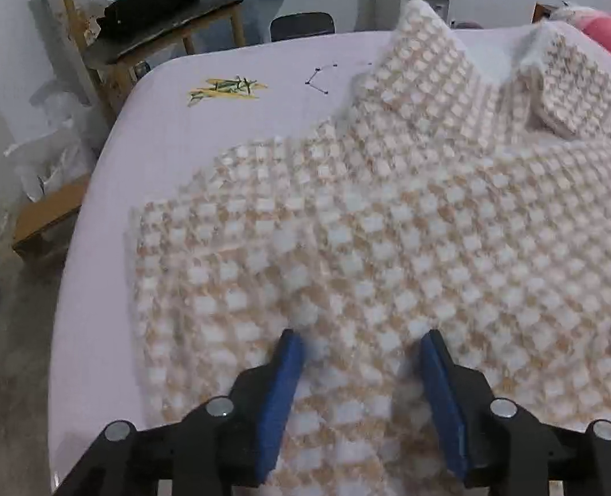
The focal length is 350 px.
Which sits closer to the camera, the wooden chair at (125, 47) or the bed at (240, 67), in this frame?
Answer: The bed
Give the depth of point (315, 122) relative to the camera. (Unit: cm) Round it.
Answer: 23 centimeters
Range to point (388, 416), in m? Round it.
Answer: 0.11 meters
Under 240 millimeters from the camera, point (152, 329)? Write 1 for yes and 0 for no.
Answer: 1
